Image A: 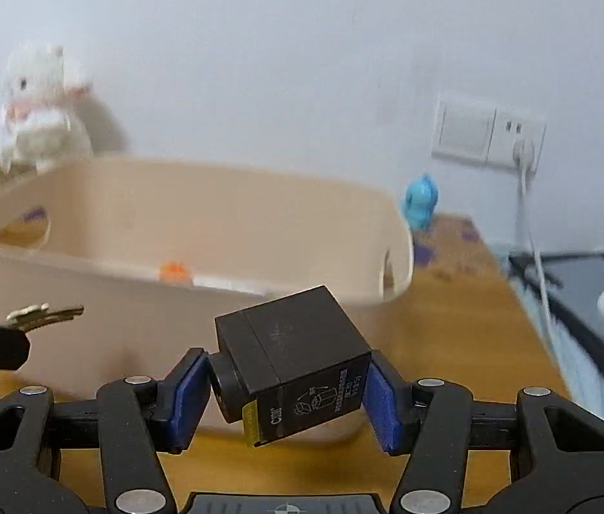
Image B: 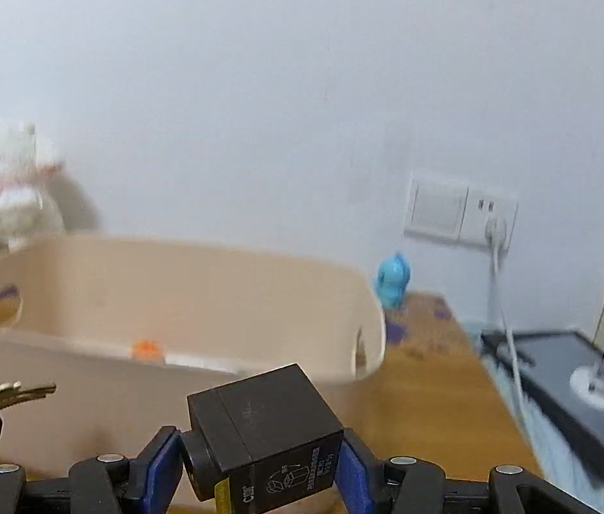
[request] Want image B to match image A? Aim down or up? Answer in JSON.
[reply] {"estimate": "down"}
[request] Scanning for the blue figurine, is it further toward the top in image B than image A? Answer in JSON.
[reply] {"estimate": "no"}
